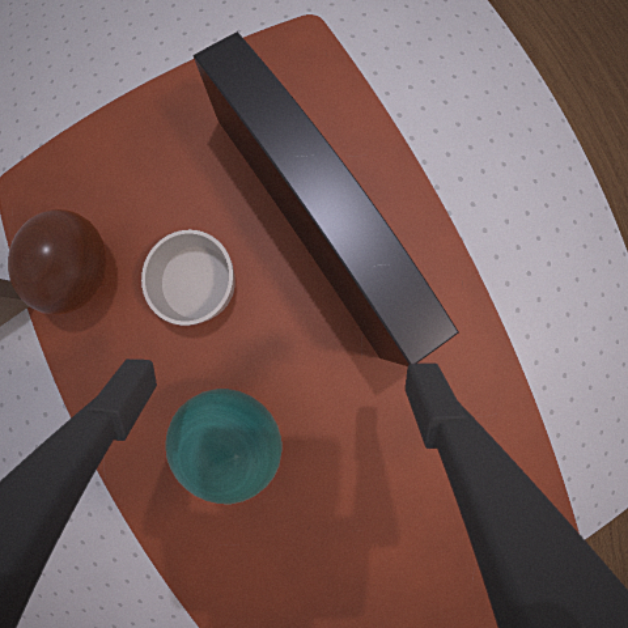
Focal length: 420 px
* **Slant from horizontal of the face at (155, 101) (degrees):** 0
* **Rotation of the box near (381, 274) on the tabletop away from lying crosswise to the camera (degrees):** 56
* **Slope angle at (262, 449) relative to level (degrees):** 50
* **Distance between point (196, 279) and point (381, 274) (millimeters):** 111
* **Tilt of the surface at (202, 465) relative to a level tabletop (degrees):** 9
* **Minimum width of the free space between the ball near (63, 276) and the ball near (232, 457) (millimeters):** 76
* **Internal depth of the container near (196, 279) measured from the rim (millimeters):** 21
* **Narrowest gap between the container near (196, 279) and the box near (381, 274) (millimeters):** 36
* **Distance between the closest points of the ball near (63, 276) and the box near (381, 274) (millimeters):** 89
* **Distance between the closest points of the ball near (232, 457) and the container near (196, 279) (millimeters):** 33
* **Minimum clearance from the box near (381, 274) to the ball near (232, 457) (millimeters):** 61
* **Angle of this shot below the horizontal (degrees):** 87
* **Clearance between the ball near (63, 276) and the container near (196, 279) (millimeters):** 23
